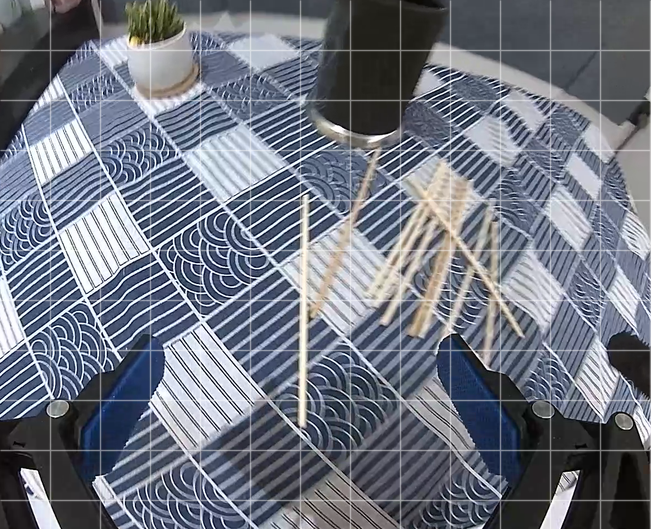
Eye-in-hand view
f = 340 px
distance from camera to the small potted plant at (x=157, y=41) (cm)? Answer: roughly 26.8cm
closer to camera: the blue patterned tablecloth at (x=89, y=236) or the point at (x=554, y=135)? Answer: the blue patterned tablecloth at (x=89, y=236)
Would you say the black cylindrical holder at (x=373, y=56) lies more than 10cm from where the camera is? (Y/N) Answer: Y
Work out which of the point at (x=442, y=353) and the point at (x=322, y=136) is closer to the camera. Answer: the point at (x=442, y=353)
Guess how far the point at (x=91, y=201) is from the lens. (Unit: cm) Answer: roughly 25.7cm
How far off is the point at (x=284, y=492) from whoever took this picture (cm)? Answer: roughly 20.0cm
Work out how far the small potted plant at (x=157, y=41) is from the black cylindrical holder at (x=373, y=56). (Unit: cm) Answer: roughly 22.8cm
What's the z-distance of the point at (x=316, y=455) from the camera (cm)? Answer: roughly 21.5cm
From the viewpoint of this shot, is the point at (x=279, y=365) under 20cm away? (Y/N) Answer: N
